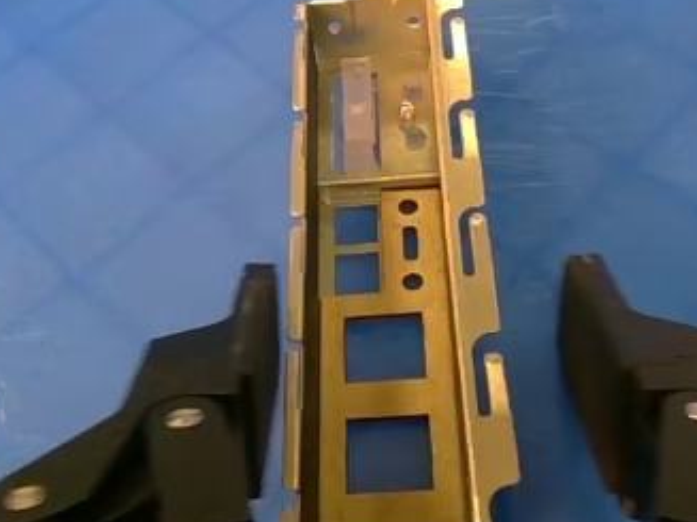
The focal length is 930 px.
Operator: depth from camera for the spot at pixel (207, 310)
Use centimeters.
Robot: 20.2 centimeters
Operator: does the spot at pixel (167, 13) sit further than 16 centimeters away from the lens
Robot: yes
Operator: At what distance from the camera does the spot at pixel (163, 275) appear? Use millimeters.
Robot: 208 millimeters
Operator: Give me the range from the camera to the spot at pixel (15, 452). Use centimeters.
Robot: 18.8 centimeters
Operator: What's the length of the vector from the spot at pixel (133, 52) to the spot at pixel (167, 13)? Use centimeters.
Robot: 1.6 centimeters
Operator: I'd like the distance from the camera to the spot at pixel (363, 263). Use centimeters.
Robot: 19.2 centimeters
